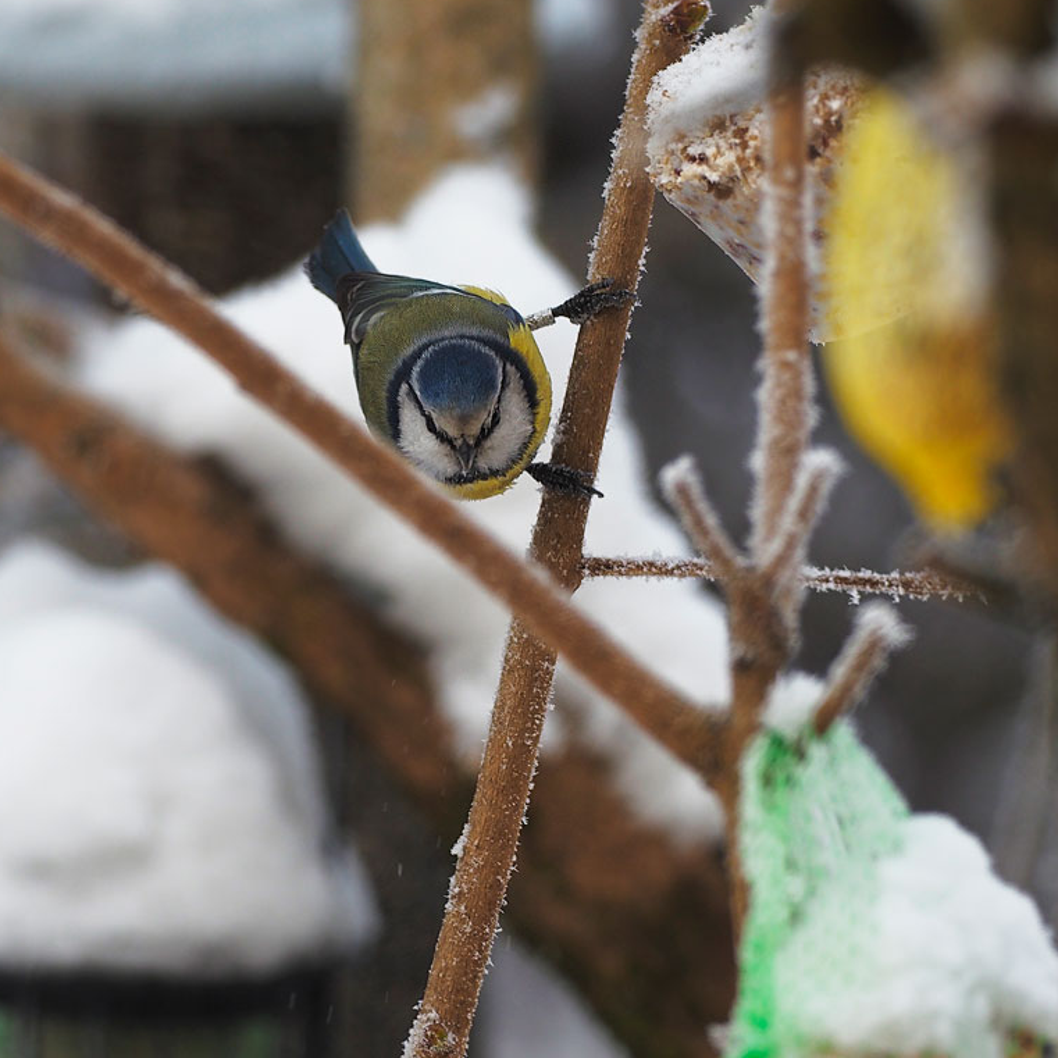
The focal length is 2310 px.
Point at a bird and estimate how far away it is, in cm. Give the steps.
Pixel: (451, 369)
Edges: (314, 249), (598, 495)
Span in the image = √((598 - 314)² + (495 - 249)²) = 376 px
Actual span ≈ 6.3 cm
Depth = focal length × actual span / span in the image = 2310 × 6.3 / 376 = 38.7 cm
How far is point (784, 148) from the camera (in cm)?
23.6
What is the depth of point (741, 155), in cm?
30.1
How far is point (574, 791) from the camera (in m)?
0.511
